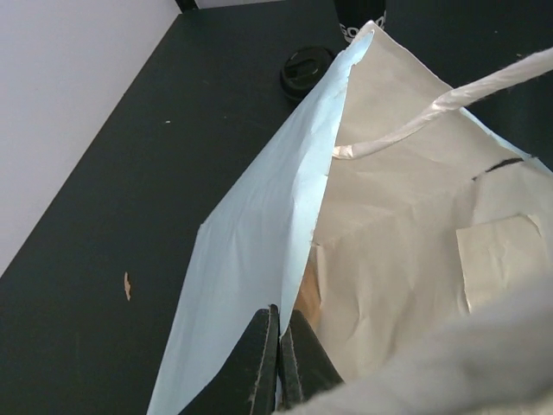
Q1. Which one is more distant from the lens: the point at (347, 358) or the point at (30, 12)?
A) the point at (30, 12)
B) the point at (347, 358)
A1. A

Q2. Judging by depth only, is the point at (62, 380) nearer to the viewer than the point at (119, 251)?
A) No
B) Yes
A2. B

Q3. I'm trying to figure out if the point at (139, 312) or the point at (327, 308) is closer to the camera. Which?
A) the point at (139, 312)
B) the point at (327, 308)
A3. B

Q4. what depth is the point at (314, 70) at
A) 18.1 inches
B) 37.6 inches
C) 78.1 inches
D) 8.7 inches
A4. A

Q5. Estimate, in the real 3D scene, the distance from the point at (139, 312) to the point at (314, 70).
A) 8.8 inches
B) 15.3 inches
C) 46.3 inches
D) 26.6 inches
A5. B

Q6. Taking depth into account, what's the distance between the point at (347, 358) and the point at (30, 12)?
A) 17.2 inches
B) 26.1 inches
A6. B

